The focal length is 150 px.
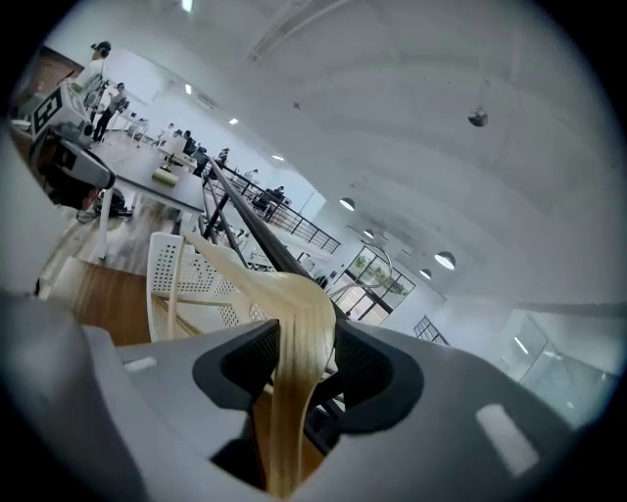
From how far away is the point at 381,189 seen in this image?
4410 millimetres

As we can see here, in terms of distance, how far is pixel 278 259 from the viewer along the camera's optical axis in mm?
548

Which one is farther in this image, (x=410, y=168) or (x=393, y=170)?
(x=393, y=170)

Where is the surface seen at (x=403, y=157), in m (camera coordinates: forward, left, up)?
(2.731, -2.130, 2.041)

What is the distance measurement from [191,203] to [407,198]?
4891 mm

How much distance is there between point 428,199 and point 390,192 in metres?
1.28

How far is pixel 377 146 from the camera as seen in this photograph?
301.0 cm

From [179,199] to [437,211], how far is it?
196.50 inches

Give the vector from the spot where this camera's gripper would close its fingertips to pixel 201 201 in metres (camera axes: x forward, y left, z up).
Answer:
(1.018, 0.962, 0.462)

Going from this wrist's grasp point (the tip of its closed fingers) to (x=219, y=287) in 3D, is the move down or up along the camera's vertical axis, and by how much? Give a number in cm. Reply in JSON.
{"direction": "down", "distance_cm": 9.3}

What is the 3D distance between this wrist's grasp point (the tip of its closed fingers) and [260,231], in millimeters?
613

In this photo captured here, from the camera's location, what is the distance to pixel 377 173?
3.89 metres

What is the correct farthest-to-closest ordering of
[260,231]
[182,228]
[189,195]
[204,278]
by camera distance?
[182,228]
[189,195]
[260,231]
[204,278]

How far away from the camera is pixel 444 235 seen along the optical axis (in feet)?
11.75

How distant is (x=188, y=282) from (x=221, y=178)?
135.1 centimetres

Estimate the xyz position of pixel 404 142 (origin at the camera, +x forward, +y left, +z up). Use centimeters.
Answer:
(236.2, -194.8, 215.0)

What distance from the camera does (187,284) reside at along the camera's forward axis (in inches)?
16.20

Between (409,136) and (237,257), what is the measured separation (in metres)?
3.49

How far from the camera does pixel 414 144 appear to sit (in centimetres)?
220.2

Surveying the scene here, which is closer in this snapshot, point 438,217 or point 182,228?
point 182,228

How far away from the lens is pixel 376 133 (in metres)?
2.67

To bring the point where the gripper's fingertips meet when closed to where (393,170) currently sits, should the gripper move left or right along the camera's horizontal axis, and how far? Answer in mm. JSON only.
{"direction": "right", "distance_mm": 2218}

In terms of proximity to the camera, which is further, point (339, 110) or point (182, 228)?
point (339, 110)

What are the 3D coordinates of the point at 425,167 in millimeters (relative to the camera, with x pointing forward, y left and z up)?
(2462, -2493, 1715)

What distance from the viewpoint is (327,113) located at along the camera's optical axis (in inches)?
115.77

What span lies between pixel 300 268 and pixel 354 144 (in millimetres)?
4366

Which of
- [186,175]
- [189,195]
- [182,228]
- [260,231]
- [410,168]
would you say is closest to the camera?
[260,231]
